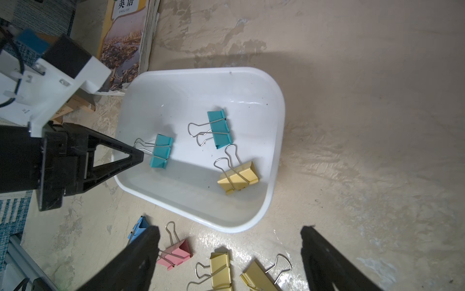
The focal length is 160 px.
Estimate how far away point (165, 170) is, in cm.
28.7
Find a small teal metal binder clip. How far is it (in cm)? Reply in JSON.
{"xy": [221, 137], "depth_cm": 24.1}
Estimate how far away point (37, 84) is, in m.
0.152
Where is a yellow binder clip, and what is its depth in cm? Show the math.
Position in the image: (241, 177)
Endpoints: (225, 148), (242, 188)
Size in the image = √((242 − 225)² + (188 − 148)²) = 43 px
Physical size ≈ 6.1 cm
Depth = focal length × physical size / size in the image = 160 × 6.1 / 43 = 22.7 cm
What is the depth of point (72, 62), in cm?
16.2
